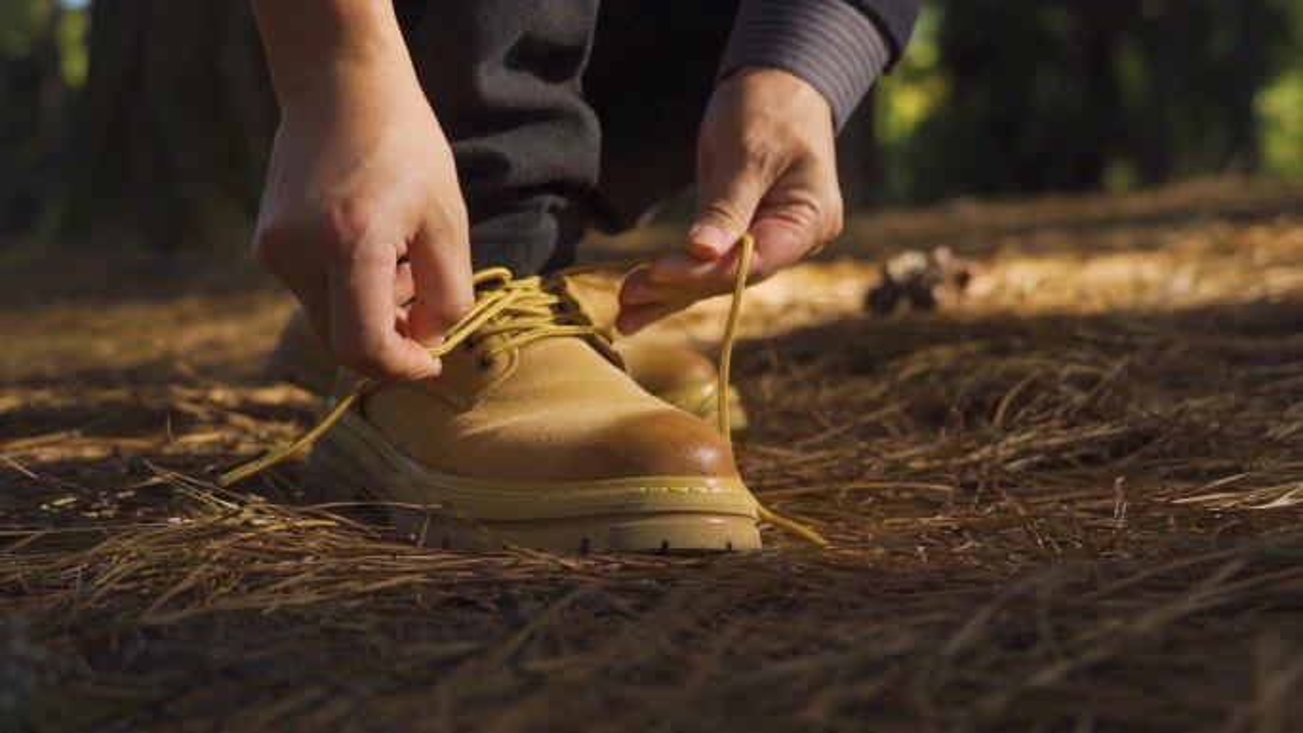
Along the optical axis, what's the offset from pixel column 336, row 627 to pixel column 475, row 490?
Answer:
17.7cm
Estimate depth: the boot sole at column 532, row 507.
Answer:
114.0cm
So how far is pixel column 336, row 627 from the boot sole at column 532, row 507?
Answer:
17.8cm
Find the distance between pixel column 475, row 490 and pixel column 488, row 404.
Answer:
6.0cm
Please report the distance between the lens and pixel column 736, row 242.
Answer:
120.5cm
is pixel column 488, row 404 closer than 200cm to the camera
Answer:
yes
